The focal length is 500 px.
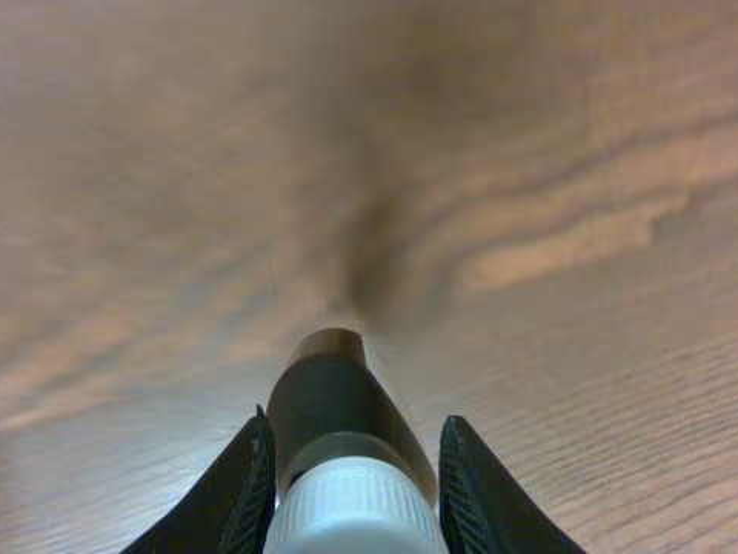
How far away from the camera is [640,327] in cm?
23.5

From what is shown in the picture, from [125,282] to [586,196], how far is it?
0.723ft

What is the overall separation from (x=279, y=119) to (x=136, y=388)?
0.468ft

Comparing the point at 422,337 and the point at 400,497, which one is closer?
the point at 400,497

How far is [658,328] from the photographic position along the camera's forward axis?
23.5 centimetres

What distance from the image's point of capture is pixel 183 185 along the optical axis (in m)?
0.23

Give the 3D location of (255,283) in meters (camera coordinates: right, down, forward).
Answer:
(-0.053, 0.003, 0.232)

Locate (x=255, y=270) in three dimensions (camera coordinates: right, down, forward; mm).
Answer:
(-53, -3, 232)

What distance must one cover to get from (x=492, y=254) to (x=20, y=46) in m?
0.24

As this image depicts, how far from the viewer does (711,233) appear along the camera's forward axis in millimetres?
237

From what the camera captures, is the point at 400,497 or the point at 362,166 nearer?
the point at 400,497

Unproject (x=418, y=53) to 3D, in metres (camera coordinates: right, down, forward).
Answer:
(0.024, -0.106, 0.235)

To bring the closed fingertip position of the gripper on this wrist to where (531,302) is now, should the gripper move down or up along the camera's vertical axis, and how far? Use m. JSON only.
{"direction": "up", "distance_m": 0.023}

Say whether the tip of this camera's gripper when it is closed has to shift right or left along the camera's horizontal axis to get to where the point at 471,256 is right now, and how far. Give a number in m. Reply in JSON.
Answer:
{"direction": "right", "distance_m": 0.050}

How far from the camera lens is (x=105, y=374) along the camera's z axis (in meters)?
0.23

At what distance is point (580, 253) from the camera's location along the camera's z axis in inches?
9.26

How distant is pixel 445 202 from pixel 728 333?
147mm

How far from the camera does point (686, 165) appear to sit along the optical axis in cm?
23.7

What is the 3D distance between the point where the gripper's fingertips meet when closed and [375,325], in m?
0.14

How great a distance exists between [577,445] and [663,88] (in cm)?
17.3

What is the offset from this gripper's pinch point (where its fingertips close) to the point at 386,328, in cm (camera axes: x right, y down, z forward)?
(1.0, -1.0, 13.8)

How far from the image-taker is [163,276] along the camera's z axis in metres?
0.23

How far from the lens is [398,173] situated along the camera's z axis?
0.23m

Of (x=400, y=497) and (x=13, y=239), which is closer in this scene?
(x=400, y=497)

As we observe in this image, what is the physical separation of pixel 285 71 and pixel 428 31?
7.0 cm
